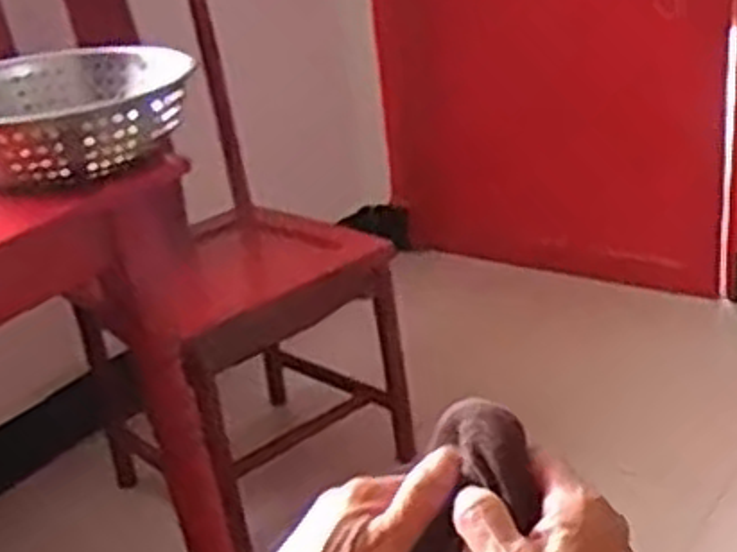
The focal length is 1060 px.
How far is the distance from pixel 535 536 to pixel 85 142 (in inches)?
31.01

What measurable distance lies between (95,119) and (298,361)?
1.189 meters

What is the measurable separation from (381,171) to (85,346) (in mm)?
1008

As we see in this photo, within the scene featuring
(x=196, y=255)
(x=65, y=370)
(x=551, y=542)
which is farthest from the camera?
(x=65, y=370)

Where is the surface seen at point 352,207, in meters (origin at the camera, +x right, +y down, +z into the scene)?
(-0.040, -0.185, 2.916)

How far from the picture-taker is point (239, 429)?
2.272 metres

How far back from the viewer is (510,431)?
47.7cm

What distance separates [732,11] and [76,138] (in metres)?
1.667

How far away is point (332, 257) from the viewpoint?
1.839 meters

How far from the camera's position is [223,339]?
1767 mm

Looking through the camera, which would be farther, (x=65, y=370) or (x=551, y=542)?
(x=65, y=370)

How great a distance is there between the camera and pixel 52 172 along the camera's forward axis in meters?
1.113

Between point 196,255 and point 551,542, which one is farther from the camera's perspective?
point 196,255

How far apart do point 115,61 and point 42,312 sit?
2.887 feet

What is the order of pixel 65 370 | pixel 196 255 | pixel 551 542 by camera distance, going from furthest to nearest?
pixel 65 370 → pixel 196 255 → pixel 551 542

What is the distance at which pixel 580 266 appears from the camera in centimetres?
282.3

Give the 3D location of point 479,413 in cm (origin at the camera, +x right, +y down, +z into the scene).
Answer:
(5.2, 6.4, 48.7)

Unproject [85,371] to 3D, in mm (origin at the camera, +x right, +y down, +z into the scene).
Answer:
(-565, 196, 2195)

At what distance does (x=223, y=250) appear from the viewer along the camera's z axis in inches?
75.34

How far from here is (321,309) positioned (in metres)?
1.860

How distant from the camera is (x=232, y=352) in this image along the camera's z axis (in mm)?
1815

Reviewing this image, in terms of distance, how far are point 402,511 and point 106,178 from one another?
74.4cm
